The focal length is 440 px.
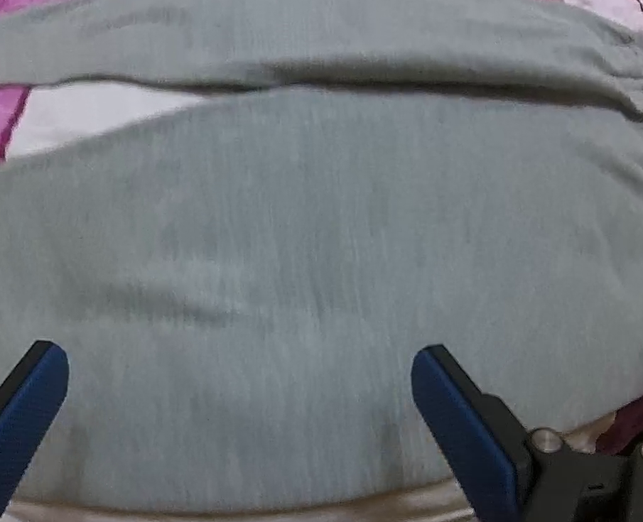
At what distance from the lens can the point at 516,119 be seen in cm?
22.5

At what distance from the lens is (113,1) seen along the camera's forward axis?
29.6 cm

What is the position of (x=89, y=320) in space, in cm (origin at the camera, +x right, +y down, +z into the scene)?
(-8.6, 2.4, 14.7)

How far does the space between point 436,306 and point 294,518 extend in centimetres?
9.3

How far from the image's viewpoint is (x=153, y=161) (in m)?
0.186

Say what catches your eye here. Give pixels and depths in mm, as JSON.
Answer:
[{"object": "pants", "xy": [255, 249], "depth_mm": 172}]

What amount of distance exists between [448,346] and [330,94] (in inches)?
5.45

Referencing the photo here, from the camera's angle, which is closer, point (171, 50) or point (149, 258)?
point (149, 258)

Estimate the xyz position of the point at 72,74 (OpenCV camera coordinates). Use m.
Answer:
(-0.157, -0.120, 0.227)

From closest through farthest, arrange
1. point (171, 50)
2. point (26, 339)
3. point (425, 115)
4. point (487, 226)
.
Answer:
point (26, 339) < point (487, 226) < point (425, 115) < point (171, 50)

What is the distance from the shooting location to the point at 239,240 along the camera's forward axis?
0.173 m

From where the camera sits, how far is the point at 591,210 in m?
0.201

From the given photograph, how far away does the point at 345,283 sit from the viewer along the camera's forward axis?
0.550ft

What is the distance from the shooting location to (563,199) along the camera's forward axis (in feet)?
0.661

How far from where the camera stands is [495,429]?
8.1cm

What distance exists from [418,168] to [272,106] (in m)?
0.079

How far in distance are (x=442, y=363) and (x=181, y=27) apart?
0.278 m

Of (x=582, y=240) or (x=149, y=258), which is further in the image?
(x=582, y=240)
